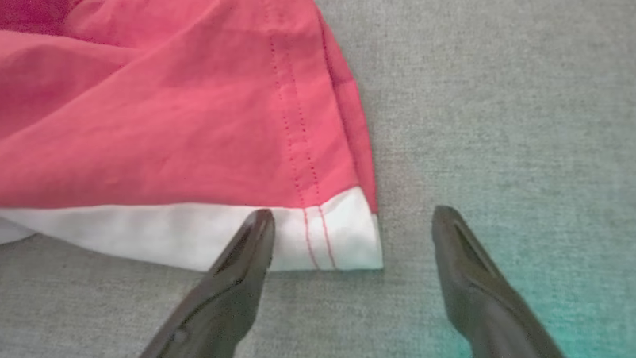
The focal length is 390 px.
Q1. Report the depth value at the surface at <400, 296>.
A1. 10.3 cm.

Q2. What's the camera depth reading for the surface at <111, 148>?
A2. 12.1 cm.

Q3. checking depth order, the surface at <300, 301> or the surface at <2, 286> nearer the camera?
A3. The surface at <300, 301>.

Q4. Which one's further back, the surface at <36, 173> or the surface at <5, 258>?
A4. The surface at <5, 258>.

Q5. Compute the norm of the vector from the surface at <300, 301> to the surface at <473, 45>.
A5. 11.1 cm.

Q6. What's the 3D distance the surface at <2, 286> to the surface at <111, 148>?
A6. 7.0 cm.

